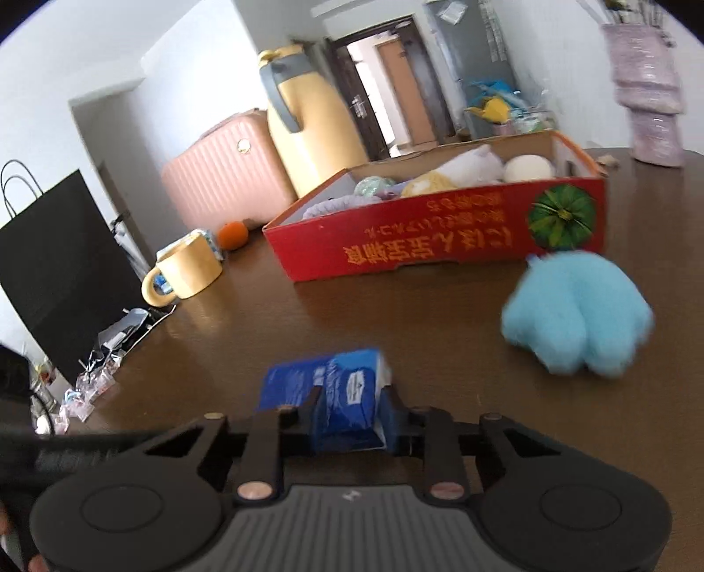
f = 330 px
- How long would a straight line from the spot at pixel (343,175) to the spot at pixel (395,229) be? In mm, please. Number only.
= 250
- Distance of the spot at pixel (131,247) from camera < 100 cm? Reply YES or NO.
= NO
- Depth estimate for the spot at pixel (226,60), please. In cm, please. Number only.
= 212.4
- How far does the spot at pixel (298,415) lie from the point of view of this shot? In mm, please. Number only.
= 106
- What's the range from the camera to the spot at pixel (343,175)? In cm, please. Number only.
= 47.2
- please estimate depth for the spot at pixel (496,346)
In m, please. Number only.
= 0.189
